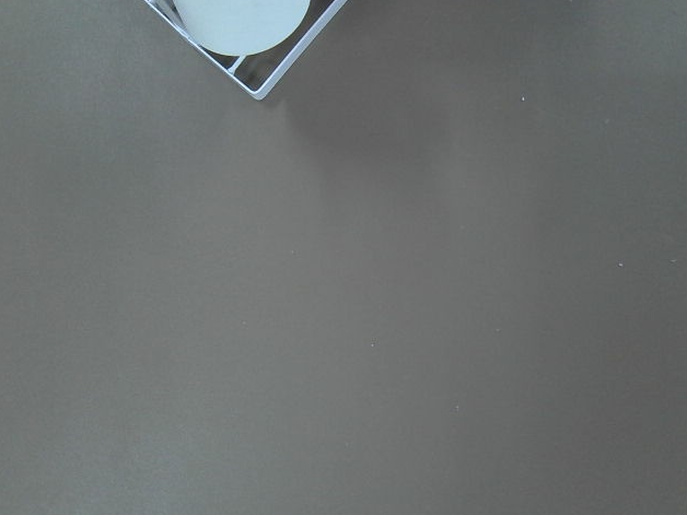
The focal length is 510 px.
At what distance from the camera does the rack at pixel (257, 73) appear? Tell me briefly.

About 0.37 meters.

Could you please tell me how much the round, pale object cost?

I'm sorry, but I can't tell its price from the photo.

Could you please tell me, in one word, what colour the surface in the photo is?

Grey

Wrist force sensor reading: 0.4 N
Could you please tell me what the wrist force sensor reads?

The wrist force sensor reads 0.4 N.

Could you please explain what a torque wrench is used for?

A torque wrench is used to tighten a bolt or nut to a specific torque.

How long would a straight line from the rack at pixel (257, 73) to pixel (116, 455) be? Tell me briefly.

roughly 0.30 meters

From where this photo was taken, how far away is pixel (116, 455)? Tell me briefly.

Depth: 0.37 meters.

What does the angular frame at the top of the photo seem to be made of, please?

It seems to be made of light-coloured plastic or coated metal.

